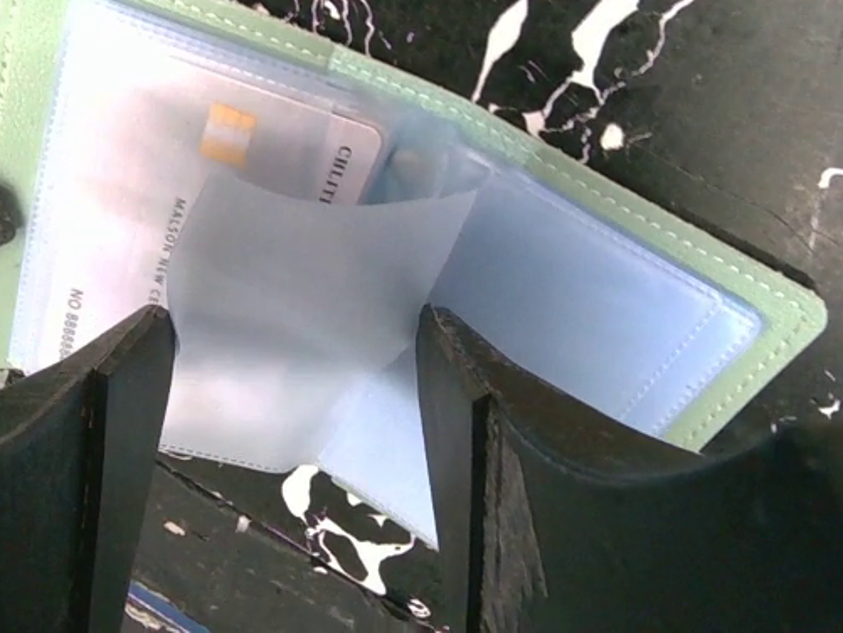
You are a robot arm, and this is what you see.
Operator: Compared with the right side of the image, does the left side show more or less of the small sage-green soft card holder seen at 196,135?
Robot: more
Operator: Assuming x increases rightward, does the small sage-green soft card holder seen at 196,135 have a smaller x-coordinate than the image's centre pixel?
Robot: yes
